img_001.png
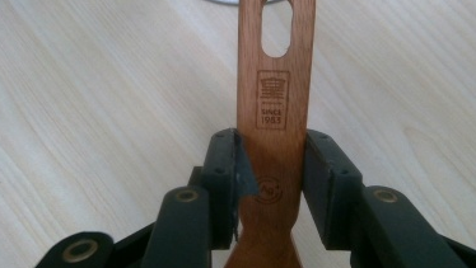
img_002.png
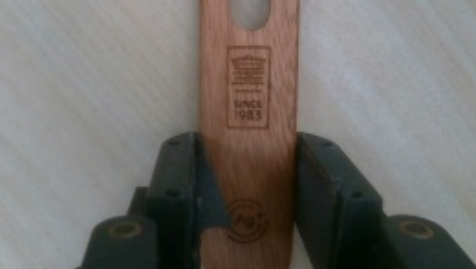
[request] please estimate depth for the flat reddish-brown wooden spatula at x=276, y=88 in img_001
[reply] Close to 3.5 inches.
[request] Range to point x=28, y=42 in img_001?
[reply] Looks like 7.3 inches.
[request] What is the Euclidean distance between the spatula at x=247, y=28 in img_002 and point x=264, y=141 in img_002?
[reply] The distance is about 1.1 inches.
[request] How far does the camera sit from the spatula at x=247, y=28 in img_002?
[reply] I'd estimate 3.7 inches.
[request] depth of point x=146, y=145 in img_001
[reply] 6.9 inches.
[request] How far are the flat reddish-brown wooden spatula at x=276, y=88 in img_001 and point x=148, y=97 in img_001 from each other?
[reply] My estimate is 4.5 inches.
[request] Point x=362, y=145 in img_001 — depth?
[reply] It's roughly 7.0 inches from the lens.
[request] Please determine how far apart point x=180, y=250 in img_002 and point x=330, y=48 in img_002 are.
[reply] approx 2.8 inches
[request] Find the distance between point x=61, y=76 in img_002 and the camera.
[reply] 4.3 inches.
